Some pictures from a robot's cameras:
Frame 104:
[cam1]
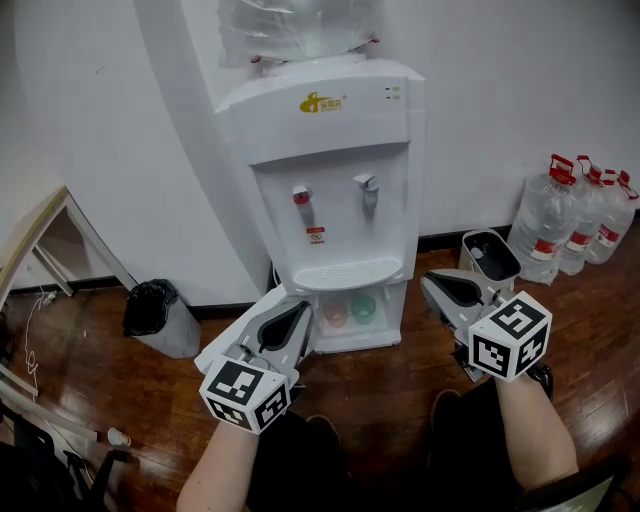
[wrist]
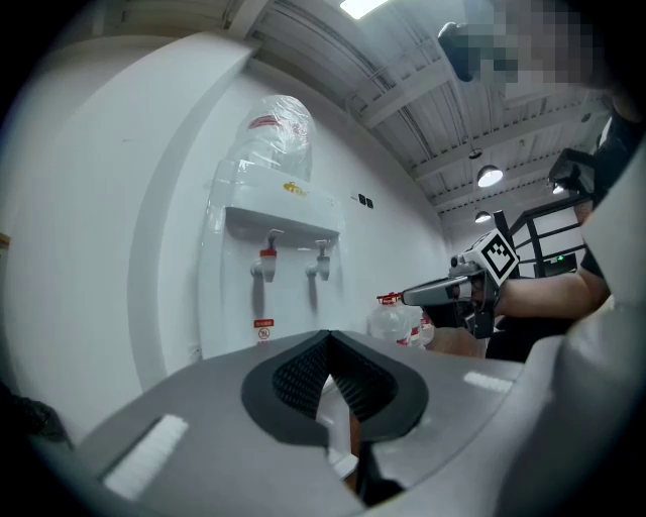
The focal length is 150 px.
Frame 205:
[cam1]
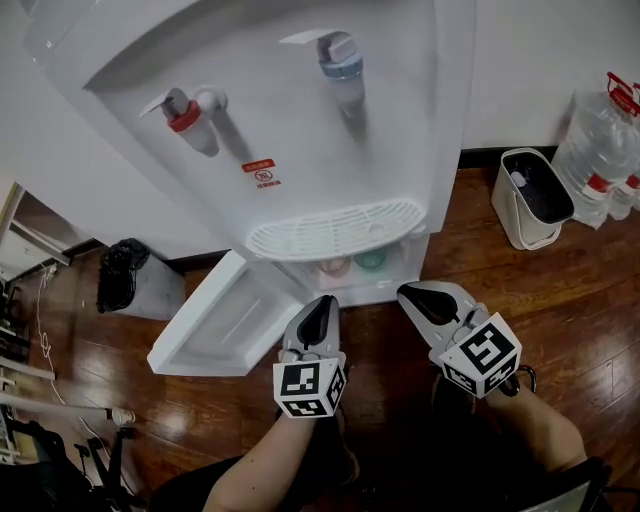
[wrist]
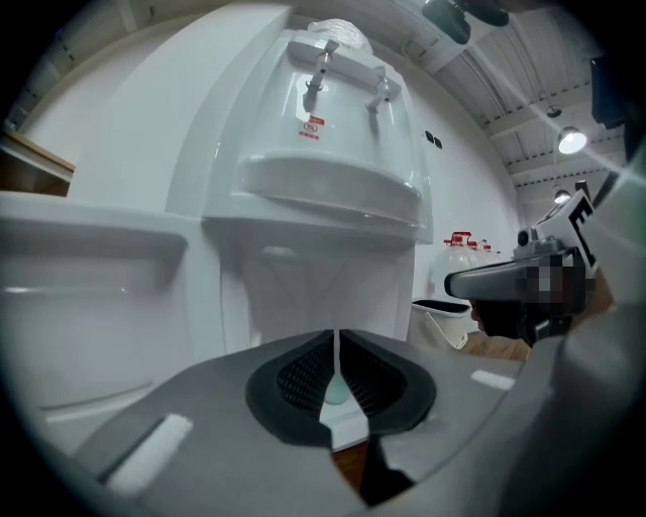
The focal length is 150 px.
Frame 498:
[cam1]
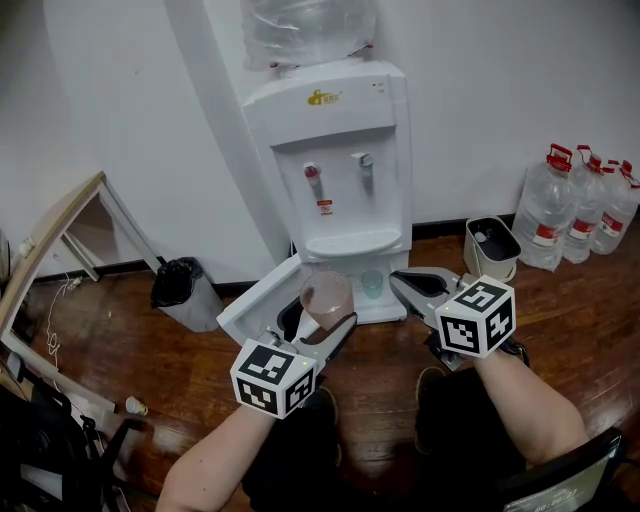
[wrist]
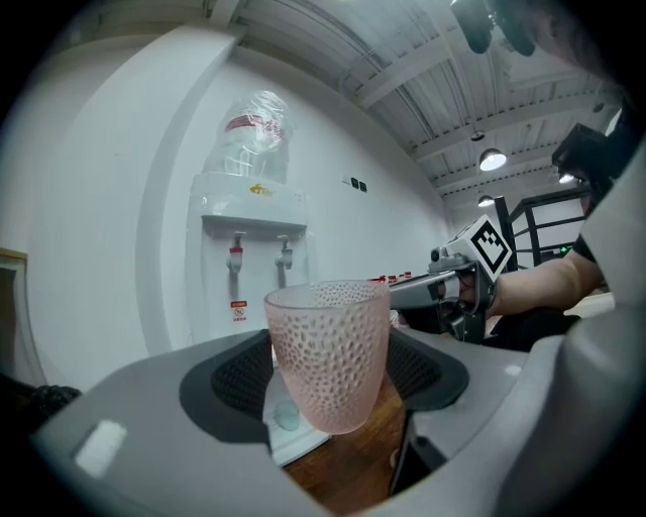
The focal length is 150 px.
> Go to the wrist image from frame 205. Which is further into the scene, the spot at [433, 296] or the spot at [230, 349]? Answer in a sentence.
Between the spot at [230, 349] and the spot at [433, 296], the one that lies farther from the camera is the spot at [433, 296].
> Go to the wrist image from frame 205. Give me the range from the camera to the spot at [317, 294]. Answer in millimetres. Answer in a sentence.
The scene depth at the spot at [317, 294] is 361 millimetres.
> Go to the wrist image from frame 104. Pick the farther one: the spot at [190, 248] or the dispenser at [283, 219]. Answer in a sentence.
Comparing the spot at [190, 248] with the dispenser at [283, 219], the object at greater depth is the spot at [190, 248].
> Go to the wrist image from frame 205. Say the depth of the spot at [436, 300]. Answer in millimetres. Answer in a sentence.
The camera's distance to the spot at [436, 300] comes out to 622 millimetres.
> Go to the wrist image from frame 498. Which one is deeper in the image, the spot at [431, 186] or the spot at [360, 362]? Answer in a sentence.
Ranking the spot at [360, 362] and the spot at [431, 186] by depth, the farther comes out as the spot at [431, 186].
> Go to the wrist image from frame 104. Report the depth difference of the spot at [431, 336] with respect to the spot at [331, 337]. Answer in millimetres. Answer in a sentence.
Relative to the spot at [331, 337], the spot at [431, 336] is further back by 1059 millimetres.
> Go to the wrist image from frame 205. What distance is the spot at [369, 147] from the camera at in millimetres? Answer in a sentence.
Along the camera's viewing axis, the spot at [369, 147] is 203 millimetres out.
